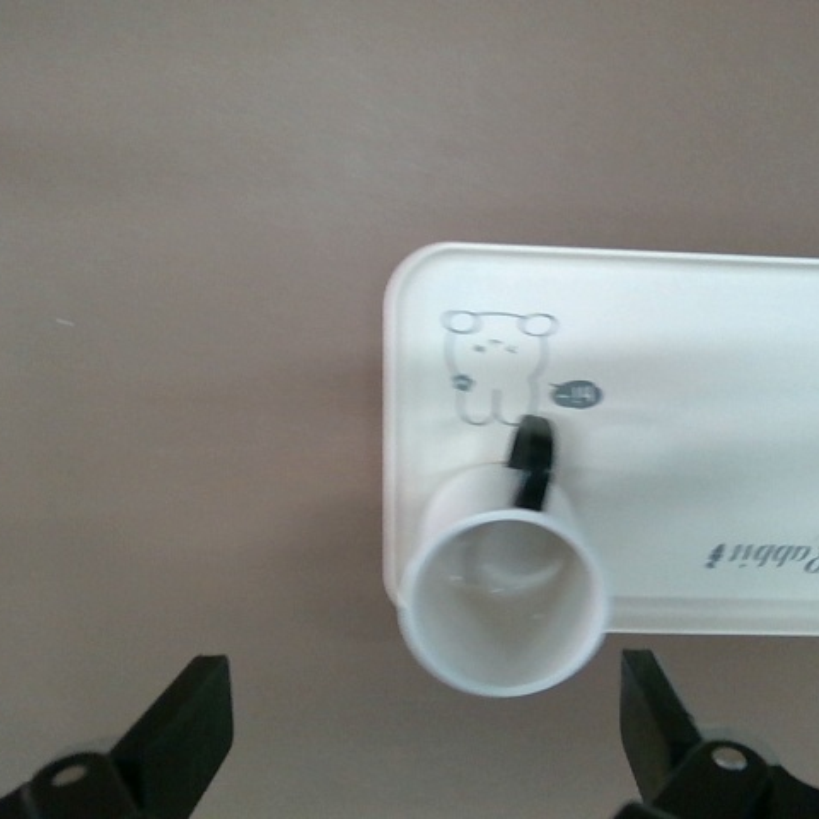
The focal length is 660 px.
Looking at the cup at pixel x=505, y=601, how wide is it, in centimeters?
8.8 centimeters.

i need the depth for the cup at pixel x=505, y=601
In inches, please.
15.3 inches.

